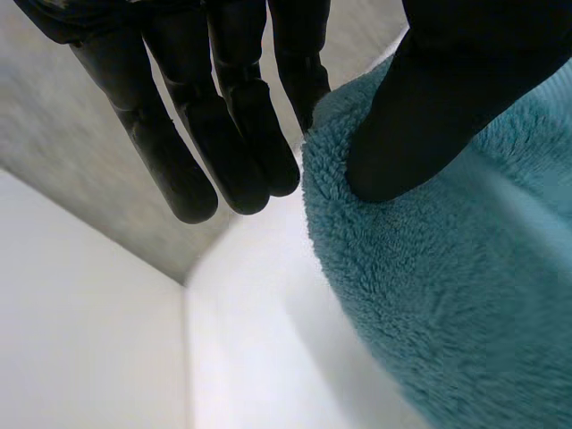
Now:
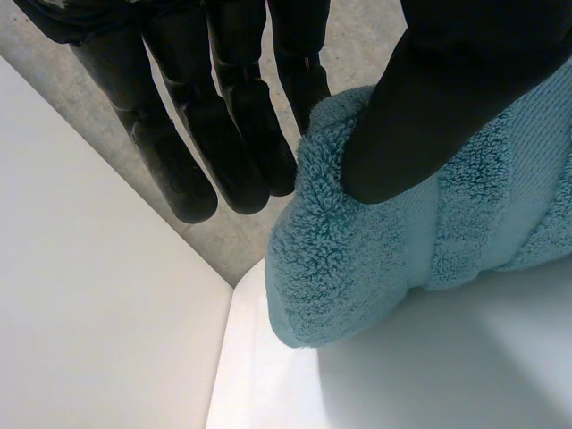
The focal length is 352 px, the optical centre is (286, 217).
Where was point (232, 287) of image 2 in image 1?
[182, 285]
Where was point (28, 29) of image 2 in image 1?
out of view
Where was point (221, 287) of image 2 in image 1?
[171, 287]
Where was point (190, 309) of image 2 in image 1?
[146, 318]
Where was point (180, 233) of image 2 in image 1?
[116, 239]
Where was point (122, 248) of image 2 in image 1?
[57, 268]
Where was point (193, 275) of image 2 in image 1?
[140, 282]
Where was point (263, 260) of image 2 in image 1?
[210, 252]
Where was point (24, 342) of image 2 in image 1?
out of view
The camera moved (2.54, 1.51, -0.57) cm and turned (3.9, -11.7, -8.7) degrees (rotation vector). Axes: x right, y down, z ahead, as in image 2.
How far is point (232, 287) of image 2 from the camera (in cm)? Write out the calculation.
In image 1: (182, 285)
Lens distortion: small
Without the rotation = (182, 285) rotated by (-3.9, 11.7, 8.7) degrees = (245, 296)
Parallax in x = 245 − 232 = 13 px
Pixels from centre = 245 − 286 = -41 px
Depth = (focal length × move right − pixels from centre × move ahead) / parallax = (352 × 2.54 − (-41) × (-0.57)) / 13 = (894.08 − 23.37) / 13 = 870.71 / 13 = 67.0 cm
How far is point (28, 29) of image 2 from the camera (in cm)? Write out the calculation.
In image 1: out of view, so can't triangulate
Depth by eye ≈ 54.5 cm
